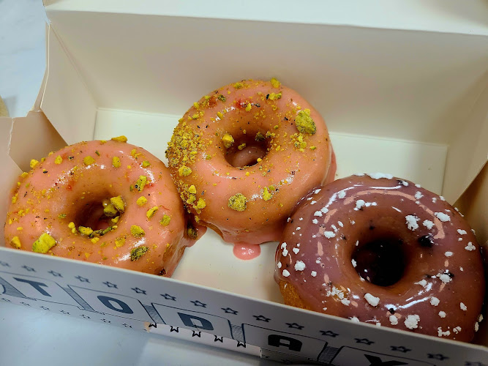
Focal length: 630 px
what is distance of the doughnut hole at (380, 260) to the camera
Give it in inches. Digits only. 11.5
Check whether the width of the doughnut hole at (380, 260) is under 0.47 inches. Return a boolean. false
